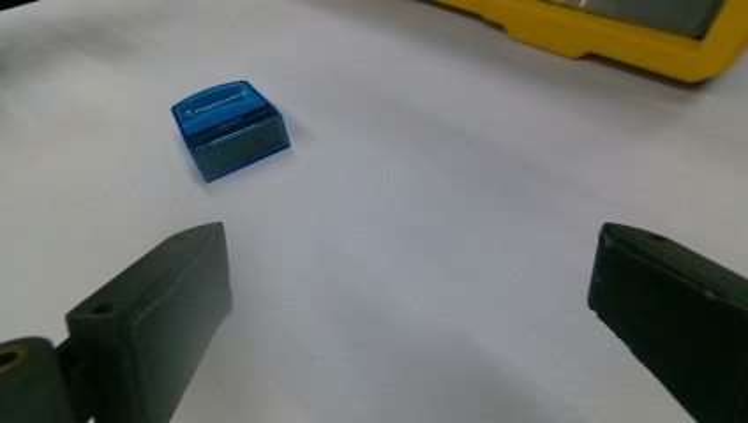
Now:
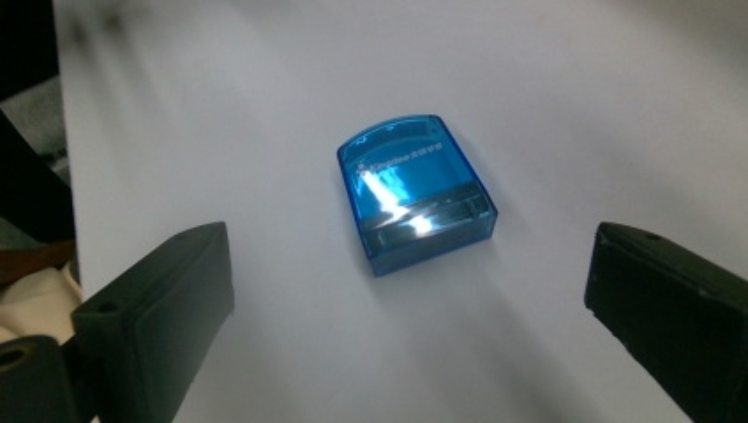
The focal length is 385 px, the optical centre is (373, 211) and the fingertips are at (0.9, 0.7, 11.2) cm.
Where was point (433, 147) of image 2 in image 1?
[241, 94]
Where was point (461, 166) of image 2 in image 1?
[259, 100]
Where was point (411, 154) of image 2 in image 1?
[225, 99]
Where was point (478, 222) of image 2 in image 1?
[271, 125]
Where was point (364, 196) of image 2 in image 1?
[189, 124]
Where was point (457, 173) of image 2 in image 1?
[256, 103]
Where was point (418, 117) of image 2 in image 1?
[232, 83]
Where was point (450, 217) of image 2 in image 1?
[249, 123]
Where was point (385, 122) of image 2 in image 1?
[207, 89]
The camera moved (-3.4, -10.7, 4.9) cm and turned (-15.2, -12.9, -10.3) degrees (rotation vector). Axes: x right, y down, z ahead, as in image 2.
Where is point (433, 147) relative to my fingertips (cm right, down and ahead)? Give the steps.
Match in image 1: (241, 94)
Lens distortion: small
Without the rotation = (241, 94) rotated by (15.2, 12.9, 10.3) degrees = (356, -38)
Parallax in y = -38 - 147 = -185 px
Pixels from centre = -38 - 211 = -249 px
Depth = (focal length × move down - pixels from centre × move ahead) / parallax = (385 × (-10.7) - (-249) × 4.9) / (-185) = (-4119.5 - (-1220.1)) / (-185) = -2899.4 / (-185) = 15.7 cm
Right of the camera = (x - centre x) × depth / focal length = (433 - 373) × 15.7 / 385 = 2.4 cm
Down from the camera = (y - centre y) × depth / focal length = (147 - 211) × 15.7 / 385 = -2.6 cm
Offset = (right, down, depth) - fingertips = (2.4, -2.6, 15.7) - (0.9, 0.7, 11.2) = (1.5, -3.3, 4.5) cm
Between the fingers? no
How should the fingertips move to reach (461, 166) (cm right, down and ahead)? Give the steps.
Match in image 1: (259, 100)
Lens distortion: small
Without the rotation = (259, 100) rotated by (15.2, 12.9, 10.3) degrees = (373, -29)
Parallax in y = -29 - 166 = -195 px
Pixels from centre = -29 - 211 = -240 px
Depth = (focal length × move down - pixels from centre × move ahead) / parallax = (385 × (-10.7) - (-240) × 4.9) / (-195) = (-4119.5 - (-1176)) / (-195) = -2943.5 / (-195) = 15.1 cm
Right of the camera = (x - centre x) × depth / focal length = (461 - 373) × 15.1 / 385 = 3.5 cm
Down from the camera = (y - centre y) × depth / focal length = (166 - 211) × 15.1 / 385 = -1.8 cm
Offset = (right, down, depth) - fingertips = (3.5, -1.8, 15.1) - (0.9, 0.7, 11.2) = (2.6, -2.5, 3.9) cm
Between the fingers? no
